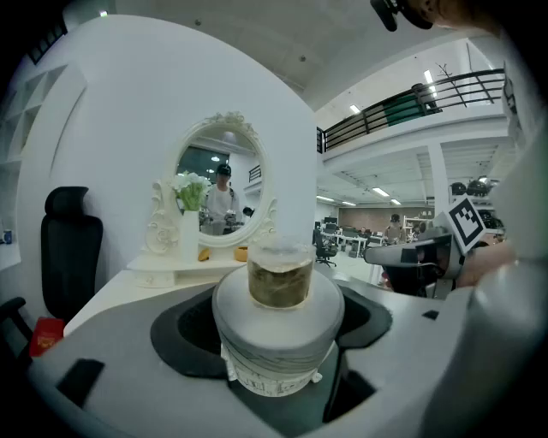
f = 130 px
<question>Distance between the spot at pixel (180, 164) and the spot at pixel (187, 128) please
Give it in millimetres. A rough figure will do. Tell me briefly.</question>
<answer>roughly 175 millimeters</answer>
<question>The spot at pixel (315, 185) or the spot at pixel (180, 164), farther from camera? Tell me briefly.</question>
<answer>Farther: the spot at pixel (315, 185)</answer>
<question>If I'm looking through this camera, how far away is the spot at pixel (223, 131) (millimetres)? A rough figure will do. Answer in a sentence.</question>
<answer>I'd say 581 millimeters.</answer>
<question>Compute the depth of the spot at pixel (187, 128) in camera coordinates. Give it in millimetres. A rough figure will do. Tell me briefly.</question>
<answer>About 459 millimeters from the camera.</answer>
